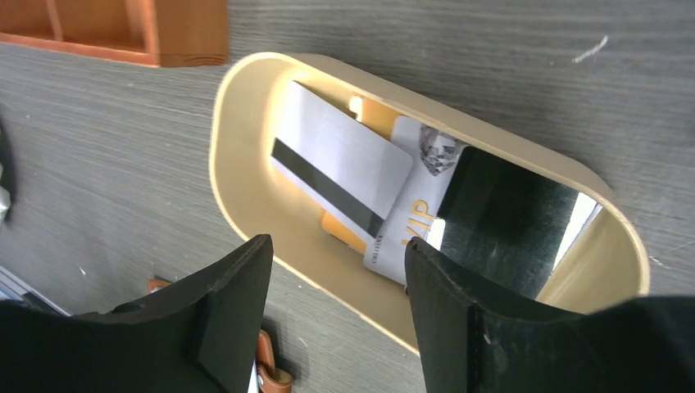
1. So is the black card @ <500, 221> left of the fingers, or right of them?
right
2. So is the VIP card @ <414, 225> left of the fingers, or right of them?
right
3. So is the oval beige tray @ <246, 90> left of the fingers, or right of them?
left
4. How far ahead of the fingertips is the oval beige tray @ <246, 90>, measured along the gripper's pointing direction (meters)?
0.074
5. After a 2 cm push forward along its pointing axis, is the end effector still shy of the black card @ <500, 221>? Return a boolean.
False
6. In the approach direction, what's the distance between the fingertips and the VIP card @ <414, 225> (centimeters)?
2.1
